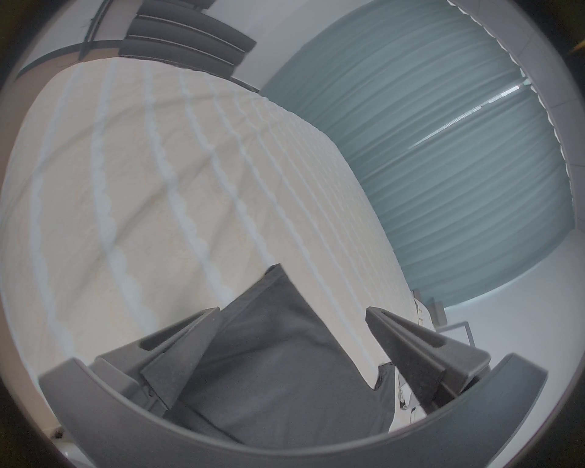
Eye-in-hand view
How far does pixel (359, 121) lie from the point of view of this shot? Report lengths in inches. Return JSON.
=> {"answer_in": 47.9}
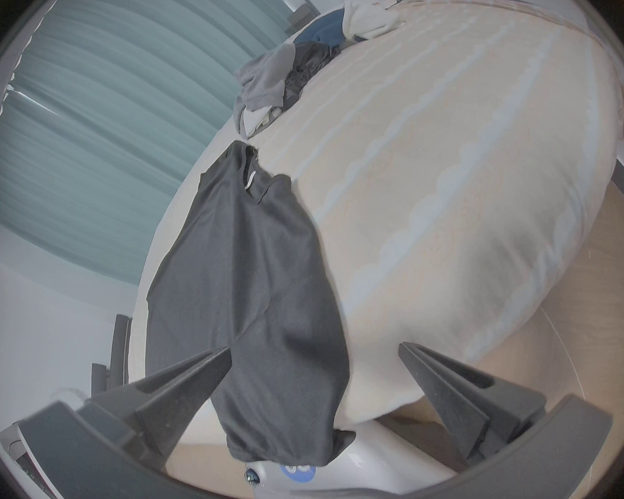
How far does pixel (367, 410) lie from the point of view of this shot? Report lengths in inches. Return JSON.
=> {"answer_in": 3.6}
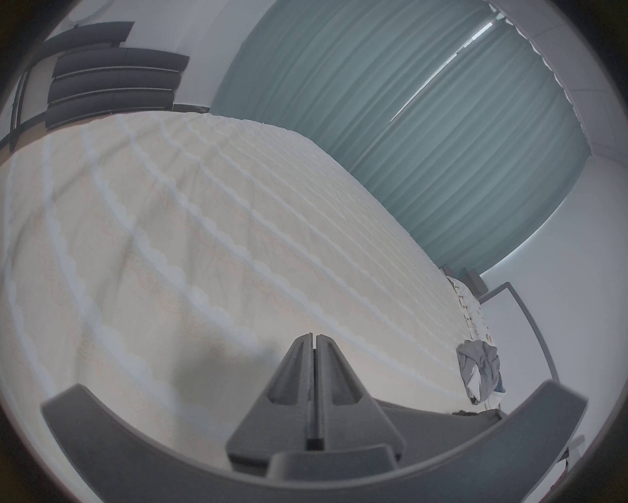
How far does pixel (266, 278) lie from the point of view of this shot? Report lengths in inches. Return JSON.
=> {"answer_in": 7.6}
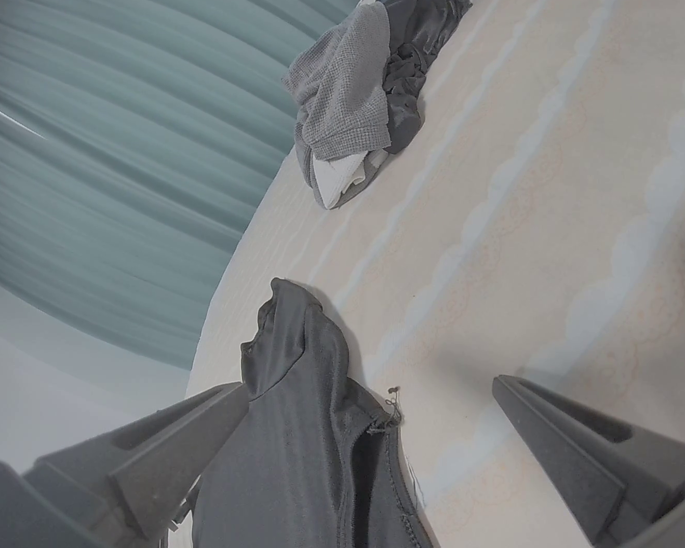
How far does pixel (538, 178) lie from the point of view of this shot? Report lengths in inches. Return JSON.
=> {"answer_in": 4.3}
